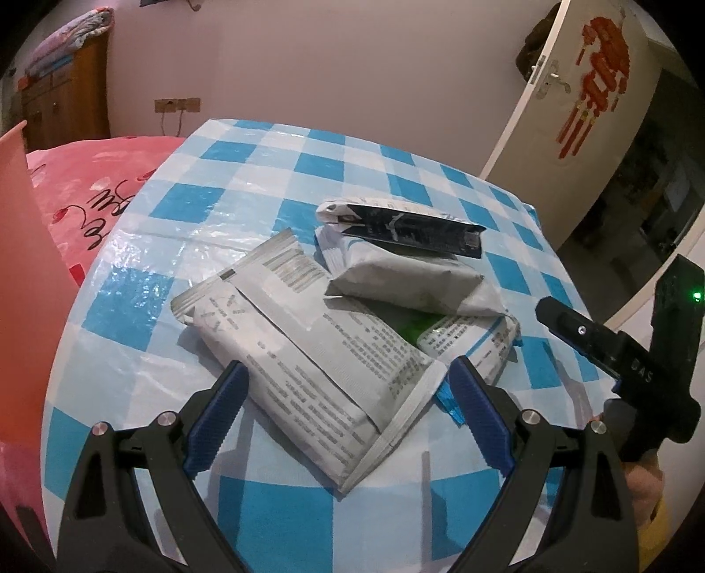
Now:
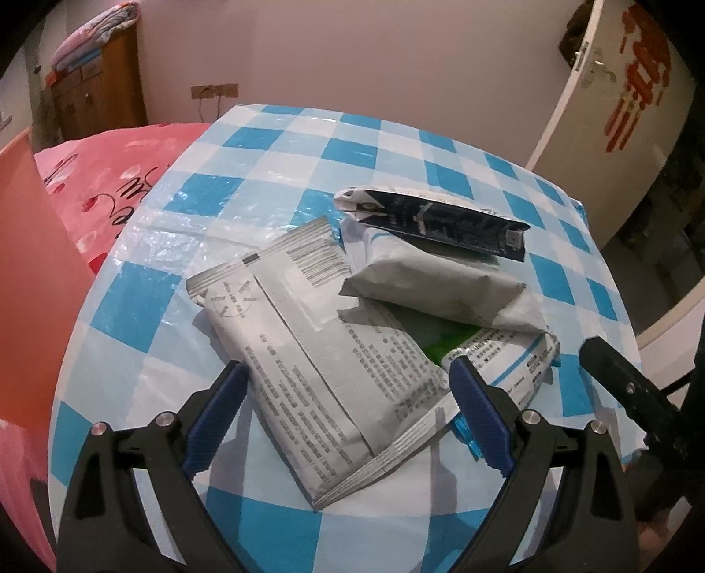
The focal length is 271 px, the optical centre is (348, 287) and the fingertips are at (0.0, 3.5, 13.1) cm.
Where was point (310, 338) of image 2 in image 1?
[304, 338]
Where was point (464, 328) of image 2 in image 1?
[432, 315]
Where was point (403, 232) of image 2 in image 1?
[376, 238]
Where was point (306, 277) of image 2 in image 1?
[287, 284]
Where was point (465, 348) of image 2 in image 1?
[436, 329]
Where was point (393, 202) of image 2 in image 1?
[369, 213]
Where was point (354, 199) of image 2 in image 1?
[336, 212]
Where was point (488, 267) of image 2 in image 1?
[450, 263]
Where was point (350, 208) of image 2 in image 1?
[333, 220]
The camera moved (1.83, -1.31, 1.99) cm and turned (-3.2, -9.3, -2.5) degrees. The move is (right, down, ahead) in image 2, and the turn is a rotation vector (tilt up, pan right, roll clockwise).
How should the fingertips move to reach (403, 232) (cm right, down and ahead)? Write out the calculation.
Match in image 1: (376, 238)
Lens distortion: small
Without the rotation = (376, 238) rotated by (3.2, 9.3, 2.5) degrees = (425, 223)
Shift in x = 425 - 403 = 22 px
Pixels from centre = 425 - 348 = 77 px
Depth = (focal length · move right - pixels from centre · move ahead) / shift = (271 · 1.83 - 77 · 1.99) / 22 = (495.93 - 153.23) / 22 = 342.7 / 22 = 15.6 cm
Right of the camera ≈ 3.3 cm
Down from the camera ≈ -3.3 cm
From the fingertips = (right, down, depth) - fingertips = (3.3, -3.3, 15.6) - (0.0, 3.5, 13.1) = (3.3, -6.8, 2.5) cm
Would the fingertips close on that exact spot? no
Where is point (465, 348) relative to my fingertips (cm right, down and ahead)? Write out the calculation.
Match in image 1: (436, 329)
Lens distortion: too large to triangulate
Depth ≈ 13.9 cm
Right of the camera ≈ 6.5 cm
Down from the camera ≈ 3.4 cm
From the fingertips = (right, down, depth) - fingertips = (6.5, 3.4, 13.9) - (0.0, 3.5, 13.1) = (6.5, -0.1, 0.8) cm
Would the fingertips close on that exact spot? no
